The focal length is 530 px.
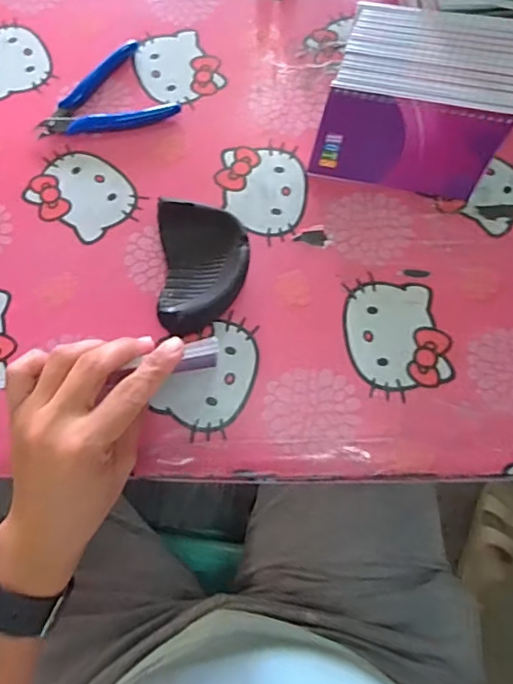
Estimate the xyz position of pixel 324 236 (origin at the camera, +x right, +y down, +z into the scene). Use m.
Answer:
(0.053, -0.085, 0.419)

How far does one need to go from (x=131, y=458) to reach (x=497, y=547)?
41.25 inches

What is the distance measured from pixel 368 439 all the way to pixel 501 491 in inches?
37.63

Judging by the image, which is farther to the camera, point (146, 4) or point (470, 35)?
point (146, 4)

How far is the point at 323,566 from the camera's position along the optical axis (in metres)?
0.47

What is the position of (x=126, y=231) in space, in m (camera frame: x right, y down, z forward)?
(-0.104, -0.089, 0.404)

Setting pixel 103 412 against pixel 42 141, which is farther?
pixel 42 141

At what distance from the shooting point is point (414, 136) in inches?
15.45

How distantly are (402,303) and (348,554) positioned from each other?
205mm

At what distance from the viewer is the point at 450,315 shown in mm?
416

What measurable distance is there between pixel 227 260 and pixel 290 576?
271 millimetres

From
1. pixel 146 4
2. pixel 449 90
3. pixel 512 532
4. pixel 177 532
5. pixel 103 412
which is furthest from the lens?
pixel 512 532

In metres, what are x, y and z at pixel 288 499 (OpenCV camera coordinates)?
(0.025, 0.133, 0.499)

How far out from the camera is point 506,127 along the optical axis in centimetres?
37.5

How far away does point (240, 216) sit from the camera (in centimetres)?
41.5

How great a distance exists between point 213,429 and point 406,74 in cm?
28.8

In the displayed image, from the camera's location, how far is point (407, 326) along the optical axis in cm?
41.2

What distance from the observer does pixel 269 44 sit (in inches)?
17.68

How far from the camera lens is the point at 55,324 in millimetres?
389

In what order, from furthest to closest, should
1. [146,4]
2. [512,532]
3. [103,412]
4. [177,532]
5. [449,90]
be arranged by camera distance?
[512,532] → [177,532] → [146,4] → [449,90] → [103,412]

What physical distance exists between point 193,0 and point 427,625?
1.845 feet

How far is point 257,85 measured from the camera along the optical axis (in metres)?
0.44
